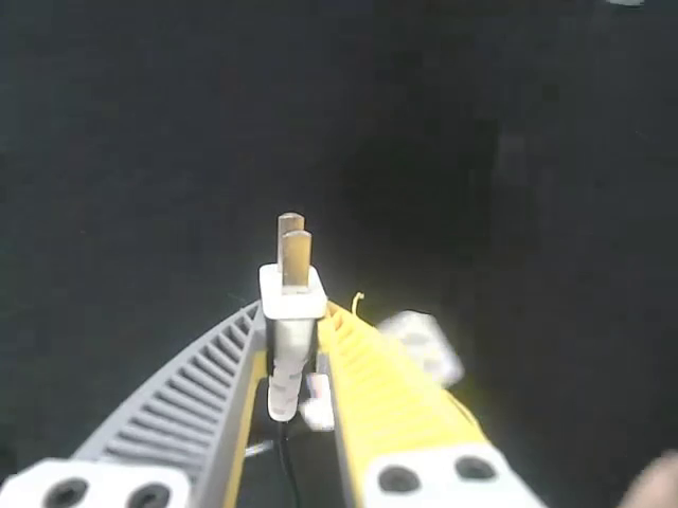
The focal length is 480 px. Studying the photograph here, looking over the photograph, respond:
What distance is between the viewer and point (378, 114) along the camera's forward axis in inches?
9.08

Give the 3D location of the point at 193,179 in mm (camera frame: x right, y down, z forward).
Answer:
(-60, -31, 217)

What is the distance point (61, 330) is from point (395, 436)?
0.17m

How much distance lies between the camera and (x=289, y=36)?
237mm

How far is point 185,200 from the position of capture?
0.704 feet

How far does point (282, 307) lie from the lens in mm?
121

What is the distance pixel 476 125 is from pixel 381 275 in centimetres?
8.8

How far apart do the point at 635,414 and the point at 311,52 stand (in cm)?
22.0

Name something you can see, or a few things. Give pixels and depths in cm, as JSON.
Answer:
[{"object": "two-prong plug", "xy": [291, 293], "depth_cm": 12.4}]

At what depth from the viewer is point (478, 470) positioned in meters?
0.08

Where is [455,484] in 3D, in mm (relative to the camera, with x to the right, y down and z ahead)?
(19, 36, 73)

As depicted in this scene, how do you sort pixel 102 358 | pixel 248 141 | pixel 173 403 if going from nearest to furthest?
pixel 173 403 → pixel 102 358 → pixel 248 141

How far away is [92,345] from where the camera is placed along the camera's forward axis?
199 mm

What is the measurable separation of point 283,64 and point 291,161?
0.165ft

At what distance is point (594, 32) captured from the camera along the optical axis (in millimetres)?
251

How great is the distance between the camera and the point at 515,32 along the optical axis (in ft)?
0.81

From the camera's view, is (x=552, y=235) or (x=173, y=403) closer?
(x=173, y=403)

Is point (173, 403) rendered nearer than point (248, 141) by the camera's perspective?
Yes
